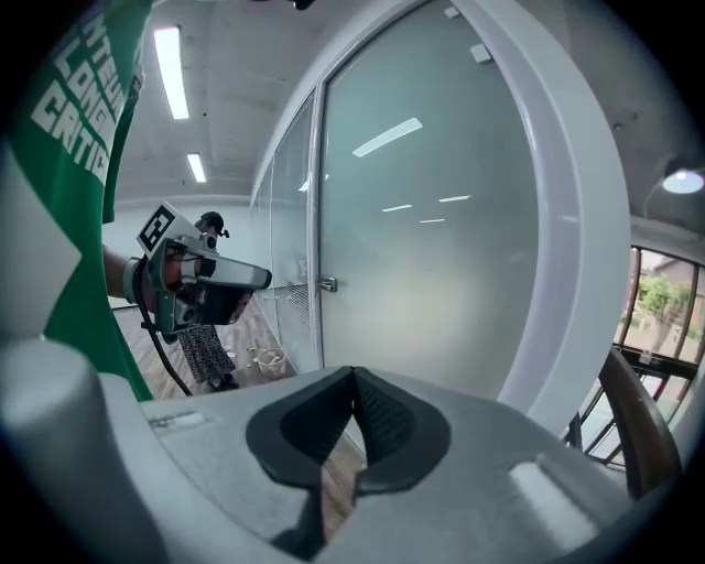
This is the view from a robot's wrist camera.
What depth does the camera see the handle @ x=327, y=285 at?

32.1 inches

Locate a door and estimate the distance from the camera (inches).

x=430, y=264, 15.8 inches

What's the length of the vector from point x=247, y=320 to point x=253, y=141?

139.3 inches

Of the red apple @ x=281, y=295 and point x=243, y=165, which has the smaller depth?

not visible

